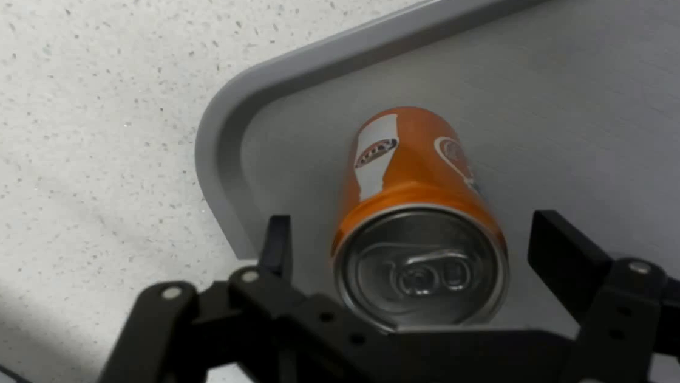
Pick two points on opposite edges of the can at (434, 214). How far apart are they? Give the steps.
Actual span ≈ 4.5 cm
Endpoints: (340, 223), (488, 210)
Span in pixels = √((488 − 340)² + (223 − 210)²) = 149 px
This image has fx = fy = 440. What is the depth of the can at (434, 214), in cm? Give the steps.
Distance from the camera = focal length × actual span ÷ span in pixels = 440 × 4.5 ÷ 149 = 13.3 cm
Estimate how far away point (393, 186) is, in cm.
13.8
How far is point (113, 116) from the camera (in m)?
0.242
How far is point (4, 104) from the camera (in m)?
0.245
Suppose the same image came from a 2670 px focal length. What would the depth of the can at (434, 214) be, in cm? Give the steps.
Distance from the camera = focal length × actual span ÷ span in pixels = 2670 × 4.5 ÷ 149 = 80.6 cm
